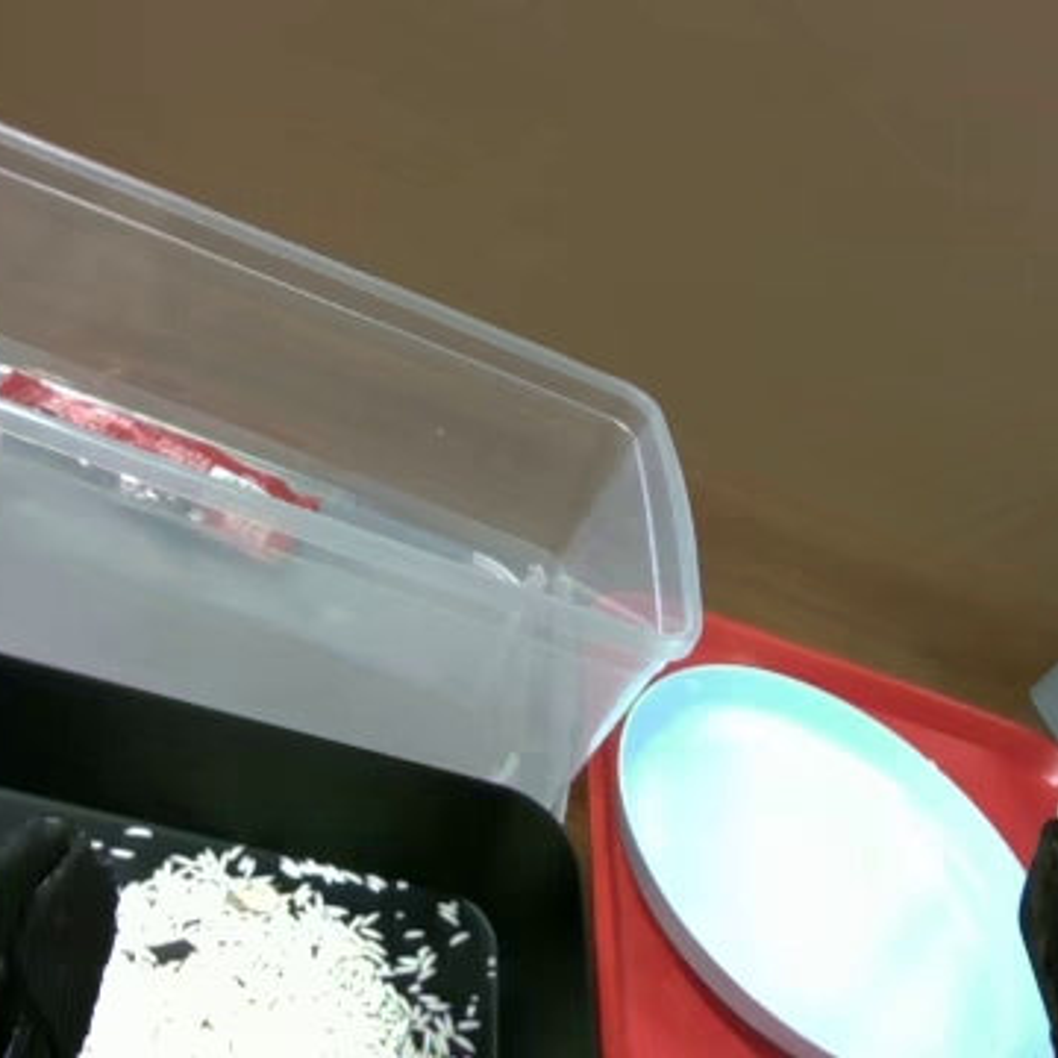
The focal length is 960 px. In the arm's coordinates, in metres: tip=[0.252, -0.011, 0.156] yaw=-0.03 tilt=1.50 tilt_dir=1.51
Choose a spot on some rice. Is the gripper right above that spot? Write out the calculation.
Rice: pixel (260, 941)
Where the gripper would land: below the image
Error right in the image ≈ -0.016 m
Error up in the image ≈ 0.096 m
Image right, in the arm's axes = (cos(yaw), sin(yaw)) = (cos(-0.03), sin(-0.03)) = (1.000, -0.030)
Image up, in the arm's axes = (-sin(yaw), cos(yaw)) = (0.030, 1.000)
Move = error right × image right + error up × image up = -0.016 × (1.000, -0.030) + 0.096 × (0.030, 1.000) = (-0.013, 0.096) m
Goal = tip + move = (0.252, -0.011) + (-0.013, 0.096) = (0.239, 0.085) m
Distance to move = √((-0.013)² + 0.096²) = 0.097 m
Lined up (within 0.02 m)? 0.097 ≥ 0.02, so no
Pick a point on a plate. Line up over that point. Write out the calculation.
Plate: pixel (830, 853)
Where the gripper would land: below the image
Error right in the image ≈ 0.186 m
Error up in the image ≈ 0.197 m
Image right, in the arm's axes = (cos(yaw), sin(yaw)) = (cos(-0.03), sin(-0.03)) = (1.000, -0.030)
Image up, in the arm's axes = (-sin(yaw), cos(yaw)) = (0.030, 1.000)
Move = error right × image right + error up × image up = 0.186 × (1.000, -0.030) + 0.197 × (0.030, 1.000) = (0.192, 0.191) m
Goal = tip + move = (0.252, -0.011) + (0.192, 0.191) = (0.444, 0.180) m
Distance to move = √(0.192² + 0.191²) = 0.271 m
Lined up before the move (within 0.02 m)? 0.271 ≥ 0.02, so no
